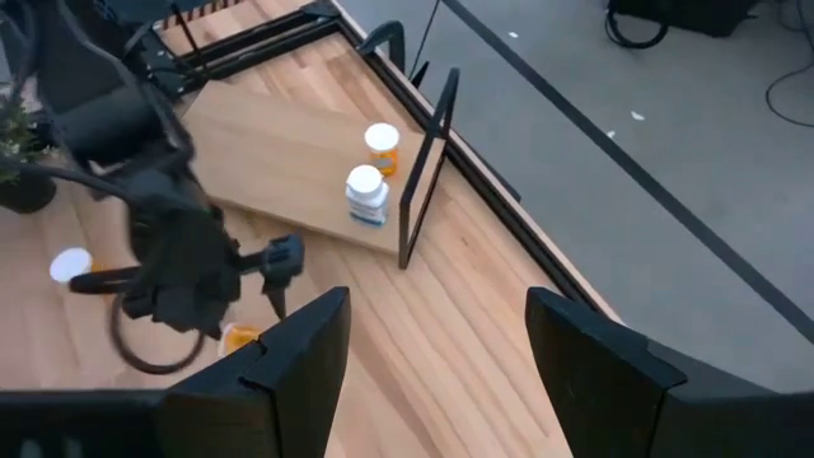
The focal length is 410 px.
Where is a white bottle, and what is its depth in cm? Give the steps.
Position in the image: (365, 186)
Opposite edges: (346, 195), (387, 195)
Span in the image = 387 − 346 = 41 px
Physical span ≈ 4.9 cm
Depth = focal length × physical span / span in the image = 410 × 4.9 / 41 = 49.0 cm
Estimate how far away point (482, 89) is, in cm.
190.3
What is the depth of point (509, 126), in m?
1.802
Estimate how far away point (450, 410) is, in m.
0.491
